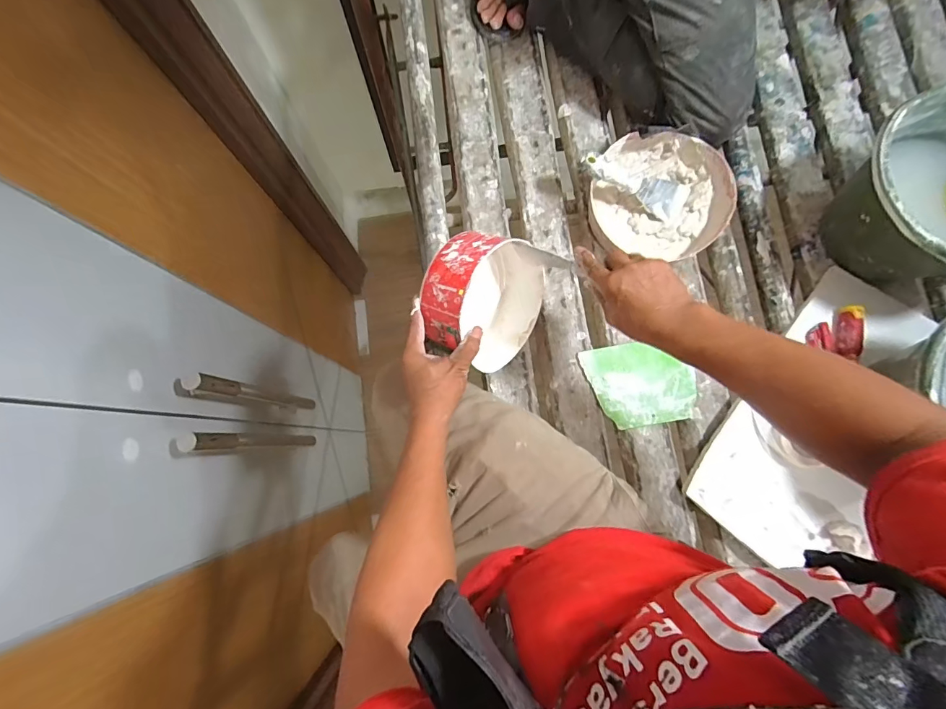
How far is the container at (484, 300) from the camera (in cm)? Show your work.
Edges: (482, 233), (482, 373)
Actual span: about 19.4 cm
Apparent span = 373 - 233 = 140 px
Focal length: about 440 px
Depth = focal length * actual span / apparent span = 440 * 19.4 / 140 = 61.0 cm
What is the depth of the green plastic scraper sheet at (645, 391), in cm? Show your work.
Edges: (586, 379), (696, 379)
Actual span: about 16.9 cm
Apparent span = 696 - 586 = 110 px
Depth = focal length * actual span / apparent span = 440 * 16.9 / 110 = 67.6 cm
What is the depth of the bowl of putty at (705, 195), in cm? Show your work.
Edges: (589, 196), (737, 196)
Actual span: about 23.4 cm
Apparent span = 737 - 589 = 148 px
Depth = focal length * actual span / apparent span = 440 * 23.4 / 148 = 69.6 cm
